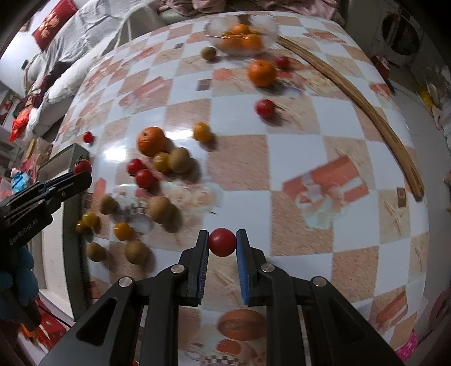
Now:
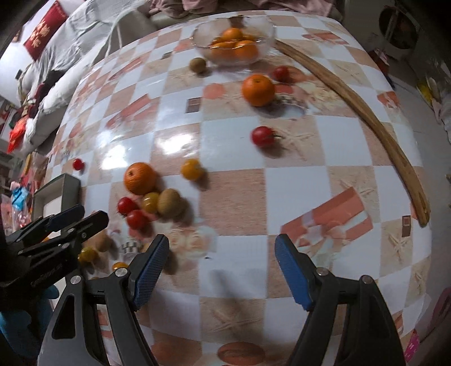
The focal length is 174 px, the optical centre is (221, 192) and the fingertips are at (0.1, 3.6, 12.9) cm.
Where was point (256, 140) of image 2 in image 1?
[260, 110]
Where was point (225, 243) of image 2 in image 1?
[230, 198]
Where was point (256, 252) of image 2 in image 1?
[260, 206]
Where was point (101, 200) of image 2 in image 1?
[109, 166]
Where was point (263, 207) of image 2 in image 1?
[266, 166]
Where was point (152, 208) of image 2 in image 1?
[162, 165]
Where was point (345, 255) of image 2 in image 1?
[344, 217]
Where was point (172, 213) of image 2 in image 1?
[181, 168]
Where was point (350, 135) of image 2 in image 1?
[343, 113]
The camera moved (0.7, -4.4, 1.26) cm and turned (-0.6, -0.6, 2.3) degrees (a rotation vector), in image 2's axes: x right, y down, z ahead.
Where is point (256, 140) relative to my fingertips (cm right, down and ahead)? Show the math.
Same point in image 1: (260, 110)
Lens distortion: too large to triangulate
Estimated depth ≈ 15.7 cm
Right of the camera ≈ 3.4 cm
Down from the camera ≈ -4.9 cm
Offset = (right, down, depth) - fingertips = (3.4, -4.9, 15.7) - (0.1, 3.6, 12.9) = (3.3, -8.5, 2.8) cm
Between the fingers? no
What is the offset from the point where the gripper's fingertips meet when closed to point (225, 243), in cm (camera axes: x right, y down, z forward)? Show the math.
Same point in image 1: (230, 198)
Lens distortion: small
Corrected for the turn = (230, 198) rotated by (0.6, 0.6, -2.3) degrees = (232, 196)
Parallax in y = 196 - 243 = -47 px
Pixels from centre = 196 - 192 = 4 px
Depth = (focal length · move down - pixels from centre · move ahead) / parallax = (174 · (-4.4) - 4 · 1.26) / (-47) = (-765.6 - 5.04) / (-47) = -770.64 / (-47) = 16.4 cm
Right of the camera ≈ 0.4 cm
Down from the camera ≈ 5.0 cm
Offset = (right, down, depth) - fingertips = (0.4, 5.0, 16.4) - (0.1, 3.6, 12.9) = (0.3, 1.4, 3.5) cm
Between the fingers? no
